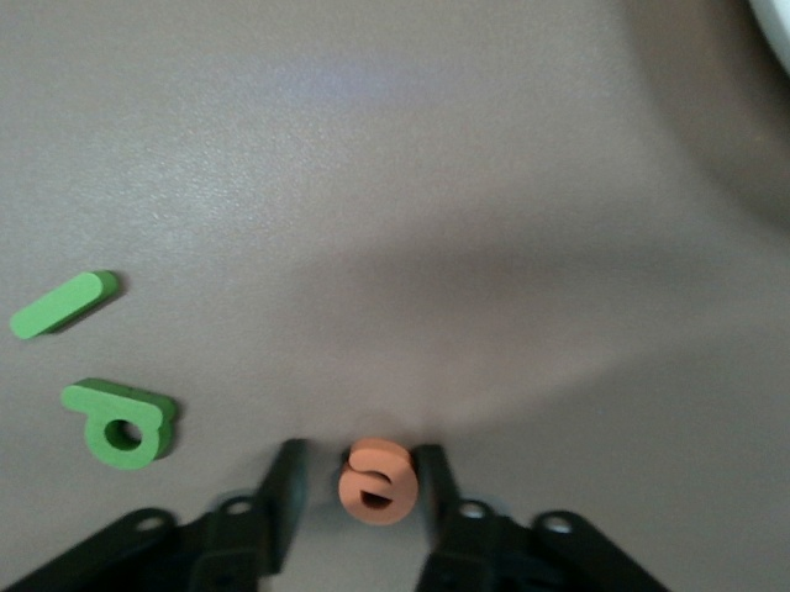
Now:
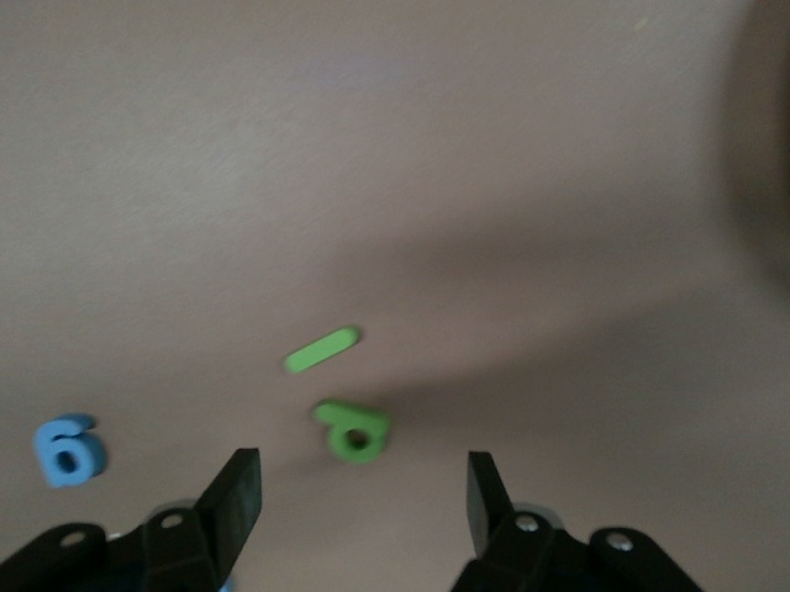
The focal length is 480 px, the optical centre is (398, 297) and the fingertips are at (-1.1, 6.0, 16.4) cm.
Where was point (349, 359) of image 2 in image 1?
[108, 321]
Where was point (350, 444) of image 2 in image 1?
[113, 441]
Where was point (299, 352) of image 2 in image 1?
[25, 309]
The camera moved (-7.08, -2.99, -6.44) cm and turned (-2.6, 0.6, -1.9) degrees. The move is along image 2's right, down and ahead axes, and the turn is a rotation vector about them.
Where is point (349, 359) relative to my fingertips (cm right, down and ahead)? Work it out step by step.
Match in image 1: (108, 321)
Lens distortion: small
With the camera's turn undone = (108, 321) rotated by (2.6, -0.6, 1.9) degrees = (101, 290)
Disparity in x = 101 − 349 = -248 px
Pixels from centre = 101 − 398 = -297 px
Depth = (focal length × move right − pixels from centre × move ahead) / disparity = (480 × (-7.08) − (-297) × (-6.44)) / (-248) = (-3398.4 − 1912.68) / (-248) = -5311.08 / (-248) = 21.4 cm
Right of the camera = (x − centre x) × depth / focal length = (349 − 398) × 21.4 / 480 = -2.2 cm
Down from the camera = (y − centre y) × depth / focal length = (359 − 297) × 21.4 / 480 = 2.8 cm
Offset = (right, down, depth) − fingertips = (-2.2, 2.8, 21.4) − (-1.1, 6.0, 16.4) = (-1.1, -3.2, 5.0) cm
Would the fingertips close on that exact spot? no
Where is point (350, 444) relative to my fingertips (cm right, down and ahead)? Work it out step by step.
Match in image 1: (113, 441)
Lens distortion: small
With the camera's turn undone = (113, 441) rotated by (2.6, -0.6, 1.9) degrees = (105, 409)
Disparity in x = 105 − 350 = -245 px
Pixels from centre = 105 − 398 = -293 px
Depth = (focal length × move right − pixels from centre × move ahead) / disparity = (480 × (-7.08) − (-293) × (-6.44)) / (-245) = (-3398.4 − 1886.92) / (-245) = -5285.32 / (-245) = 21.6 cm
Right of the camera = (x − centre x) × depth / focal length = (350 − 398) × 21.6 / 480 = -2.2 cm
Down from the camera = (y − centre y) × depth / focal length = (444 − 297) × 21.6 / 480 = 6.6 cm
Offset = (right, down, depth) − fingertips = (-2.2, 6.6, 21.6) − (-1.1, 6.0, 16.4) = (-1.1, 0.6, 5.2) cm
Would the fingertips close on that exact spot? no
